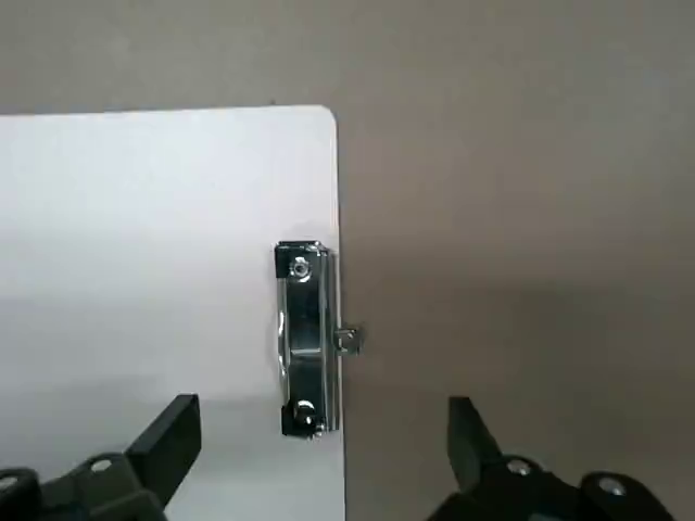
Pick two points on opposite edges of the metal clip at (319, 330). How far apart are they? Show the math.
Physical size ≈ 9.3 cm
Opposite edges: (316, 241), (323, 432)
Apparent size = √((323 - 316)² + (432 - 241)²) = 191 px
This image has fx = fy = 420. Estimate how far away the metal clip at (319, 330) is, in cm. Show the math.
Depth = focal length · physical size / apparent size = 420 · 9.3 / 191 = 20.5 cm
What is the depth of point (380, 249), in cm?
20.4
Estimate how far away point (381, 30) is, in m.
0.190
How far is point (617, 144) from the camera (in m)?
0.193
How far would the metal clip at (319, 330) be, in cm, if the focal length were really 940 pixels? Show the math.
Depth = focal length · physical size / apparent size = 940 · 9.3 / 191 = 45.8 cm
